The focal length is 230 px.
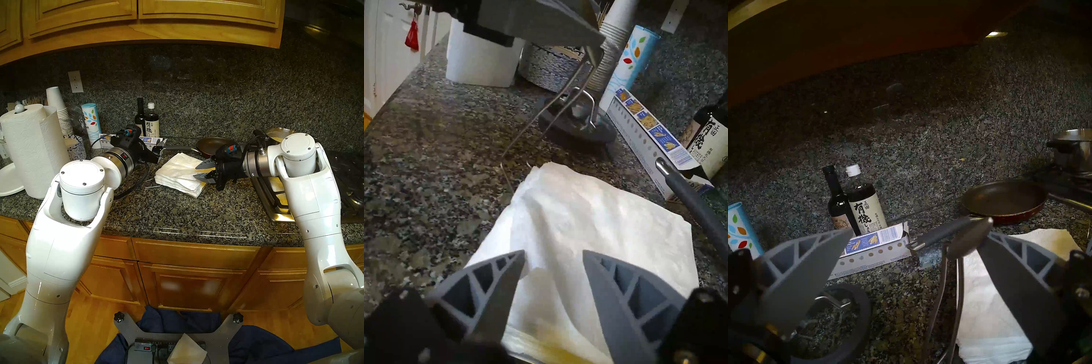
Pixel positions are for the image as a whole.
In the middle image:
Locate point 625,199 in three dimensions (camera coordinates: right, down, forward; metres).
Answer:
(0.081, 0.017, 0.232)

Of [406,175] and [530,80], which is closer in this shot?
[406,175]

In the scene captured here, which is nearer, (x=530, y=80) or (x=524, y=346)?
(x=524, y=346)

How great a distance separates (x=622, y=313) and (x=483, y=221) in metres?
0.17

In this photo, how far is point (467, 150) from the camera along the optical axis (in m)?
0.29

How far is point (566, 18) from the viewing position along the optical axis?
0.13m

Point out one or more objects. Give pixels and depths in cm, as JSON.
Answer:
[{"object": "top napkin", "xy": [600, 220], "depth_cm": 20.0}]

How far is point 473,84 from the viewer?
458 mm

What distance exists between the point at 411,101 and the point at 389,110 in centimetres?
4.3

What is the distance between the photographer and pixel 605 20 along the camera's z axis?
24.59 inches

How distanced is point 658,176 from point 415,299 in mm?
387

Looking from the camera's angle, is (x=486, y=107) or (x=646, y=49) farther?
(x=646, y=49)

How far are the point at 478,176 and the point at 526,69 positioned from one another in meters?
0.39

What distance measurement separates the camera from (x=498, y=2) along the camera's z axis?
12.2 cm

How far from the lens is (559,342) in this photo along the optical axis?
11.9 cm

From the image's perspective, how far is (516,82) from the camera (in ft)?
1.81

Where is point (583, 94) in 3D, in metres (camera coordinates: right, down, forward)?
(0.062, -0.146, 0.381)

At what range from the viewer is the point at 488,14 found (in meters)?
0.13
